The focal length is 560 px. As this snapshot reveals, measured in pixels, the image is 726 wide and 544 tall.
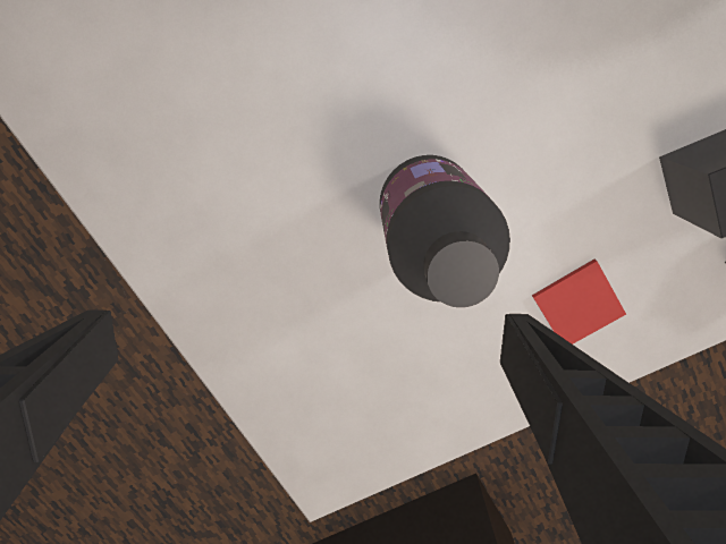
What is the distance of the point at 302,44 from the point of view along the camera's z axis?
1.016ft

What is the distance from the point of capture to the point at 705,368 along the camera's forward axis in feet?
4.75

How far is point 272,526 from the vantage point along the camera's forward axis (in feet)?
5.29

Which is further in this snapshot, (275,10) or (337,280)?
(337,280)

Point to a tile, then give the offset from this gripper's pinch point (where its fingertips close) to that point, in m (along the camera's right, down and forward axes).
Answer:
[580,303], offset (0.154, 0.005, 0.235)

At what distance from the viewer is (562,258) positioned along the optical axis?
360mm

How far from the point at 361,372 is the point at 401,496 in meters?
1.32

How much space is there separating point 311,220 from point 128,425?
1.34m

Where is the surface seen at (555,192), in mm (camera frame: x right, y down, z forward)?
(117, -49, 343)

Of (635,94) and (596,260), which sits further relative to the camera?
(596,260)

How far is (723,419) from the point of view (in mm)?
1508

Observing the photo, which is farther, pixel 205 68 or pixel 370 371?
pixel 370 371

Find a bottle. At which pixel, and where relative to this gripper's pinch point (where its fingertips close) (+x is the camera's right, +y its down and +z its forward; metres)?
(442,231), offset (0.047, -0.033, 0.113)

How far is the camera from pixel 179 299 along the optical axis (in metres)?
0.36

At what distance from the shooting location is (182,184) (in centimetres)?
33.7

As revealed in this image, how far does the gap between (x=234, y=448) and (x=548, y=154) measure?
1.37 m

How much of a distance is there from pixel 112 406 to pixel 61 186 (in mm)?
1271

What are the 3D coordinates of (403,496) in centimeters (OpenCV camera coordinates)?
(11.3, 63.2, 158.2)

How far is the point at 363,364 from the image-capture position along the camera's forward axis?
1.264 feet
